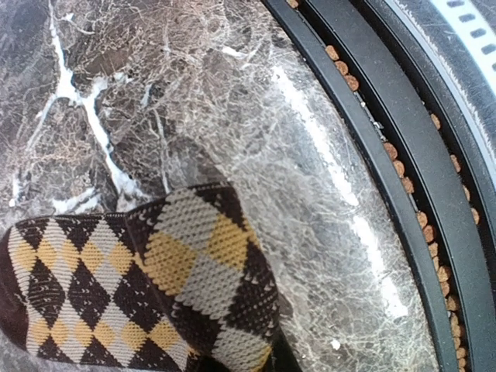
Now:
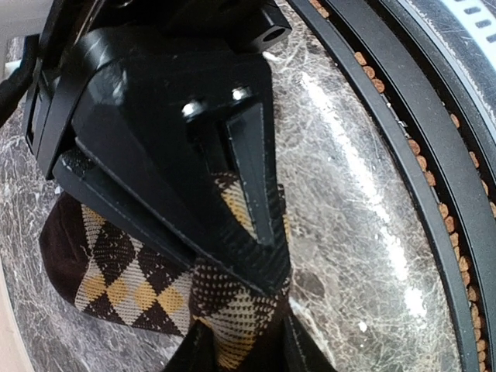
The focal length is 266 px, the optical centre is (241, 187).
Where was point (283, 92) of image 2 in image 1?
[244, 92]
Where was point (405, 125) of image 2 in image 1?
[381, 126]
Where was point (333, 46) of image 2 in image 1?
[302, 38]
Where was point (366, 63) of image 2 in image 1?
[338, 58]
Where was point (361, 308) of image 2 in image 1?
[333, 327]
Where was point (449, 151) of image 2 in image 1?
[430, 156]
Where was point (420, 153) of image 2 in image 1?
[397, 158]
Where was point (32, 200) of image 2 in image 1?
out of view
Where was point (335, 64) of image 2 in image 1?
[304, 59]
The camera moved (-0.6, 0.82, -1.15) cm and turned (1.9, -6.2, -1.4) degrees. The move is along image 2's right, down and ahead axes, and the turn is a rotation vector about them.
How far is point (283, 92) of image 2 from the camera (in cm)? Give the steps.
Same point in image 1: (244, 92)
Lens distortion: small
Without the rotation = (244, 92) rotated by (-1.9, 6.2, 1.4) degrees = (275, 102)
Parallax in y = 102 - 92 = 10 px
Pixels from centre = 102 - 187 = -85 px
Depth = (focal length * move down - pixels from centre * move ahead) / parallax = (266 * 0.82 - (-85) * (-1.15)) / 10 = (218.12 - 97.75) / 10 = 120.37 / 10 = 12.0 cm
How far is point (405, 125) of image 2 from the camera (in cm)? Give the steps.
Same point in image 1: (381, 126)
Lens distortion: too large to triangulate
Depth by eye ≈ 10.8 cm
